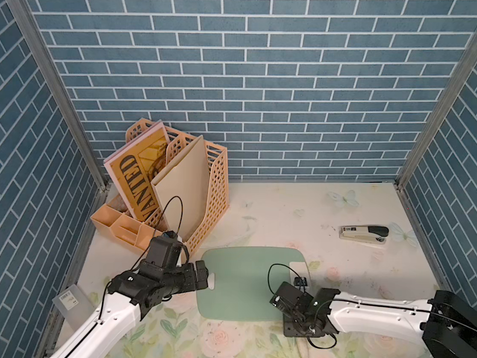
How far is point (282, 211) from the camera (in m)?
1.15
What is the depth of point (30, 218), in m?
0.85
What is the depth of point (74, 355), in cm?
44.8
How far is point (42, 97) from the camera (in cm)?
90.9
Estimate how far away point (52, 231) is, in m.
0.94
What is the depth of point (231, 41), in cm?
86.5
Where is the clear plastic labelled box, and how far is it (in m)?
(67, 302), 0.893 m
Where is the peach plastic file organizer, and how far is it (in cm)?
(142, 125), 104.8 cm
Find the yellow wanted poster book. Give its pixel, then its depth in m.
(132, 167), 0.924 m
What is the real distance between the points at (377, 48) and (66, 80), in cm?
91.5
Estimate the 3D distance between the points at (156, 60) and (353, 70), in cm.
57.8
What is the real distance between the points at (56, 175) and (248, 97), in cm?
64.3
